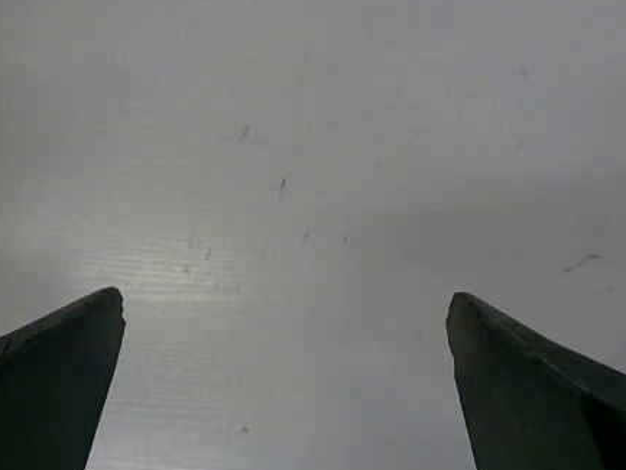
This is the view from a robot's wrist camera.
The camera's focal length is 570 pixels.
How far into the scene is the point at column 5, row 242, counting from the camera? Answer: Roughly 30.5cm
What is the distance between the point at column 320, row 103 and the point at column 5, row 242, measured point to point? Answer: Roughly 18.6cm
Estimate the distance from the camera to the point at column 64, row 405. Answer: Roughly 11.4cm
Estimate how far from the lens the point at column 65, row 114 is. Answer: Roughly 31.4cm
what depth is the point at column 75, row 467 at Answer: Roughly 11.9cm
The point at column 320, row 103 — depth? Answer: Roughly 29.9cm
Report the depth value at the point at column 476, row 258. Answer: Roughly 27.6cm
